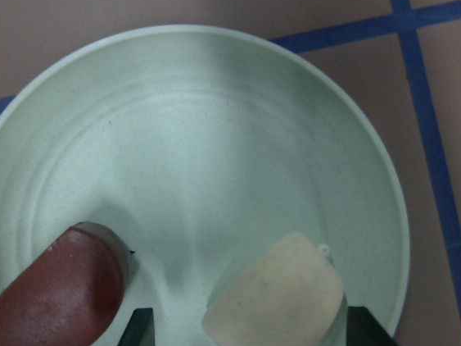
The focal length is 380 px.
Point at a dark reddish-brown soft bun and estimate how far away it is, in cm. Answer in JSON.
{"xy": [61, 303], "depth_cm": 15.2}
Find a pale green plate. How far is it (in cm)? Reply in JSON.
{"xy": [197, 139], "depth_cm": 18.7}
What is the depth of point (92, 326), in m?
0.15
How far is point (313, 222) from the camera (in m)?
0.19
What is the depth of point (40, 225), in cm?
18.4
